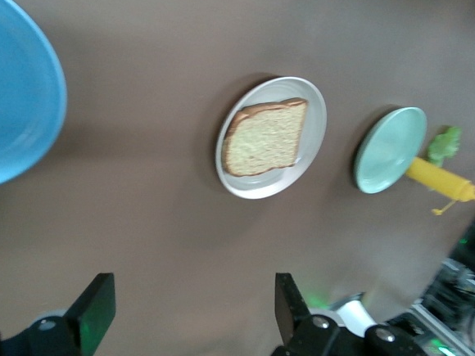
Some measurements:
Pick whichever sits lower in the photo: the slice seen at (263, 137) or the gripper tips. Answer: The gripper tips.
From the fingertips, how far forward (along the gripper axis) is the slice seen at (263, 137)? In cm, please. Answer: 30.9 cm.
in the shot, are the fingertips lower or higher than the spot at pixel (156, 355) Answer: Higher.
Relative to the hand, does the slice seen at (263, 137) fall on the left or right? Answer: Right.
